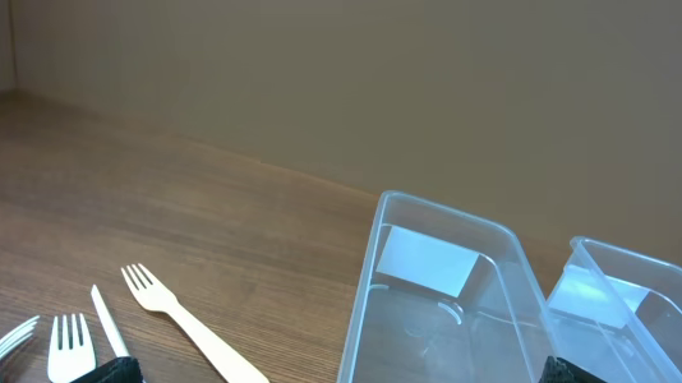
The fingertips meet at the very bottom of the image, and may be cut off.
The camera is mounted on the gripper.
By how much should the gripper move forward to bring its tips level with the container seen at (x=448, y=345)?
Around 22.5 cm.
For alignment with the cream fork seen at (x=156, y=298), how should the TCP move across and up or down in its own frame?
Left 14.9 cm, down 12.1 cm.
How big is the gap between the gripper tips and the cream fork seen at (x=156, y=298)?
Around 27.8 cm.
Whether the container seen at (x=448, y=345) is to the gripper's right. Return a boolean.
True
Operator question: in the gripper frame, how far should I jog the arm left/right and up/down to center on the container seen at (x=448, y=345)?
Right 9.7 cm, down 18.9 cm.
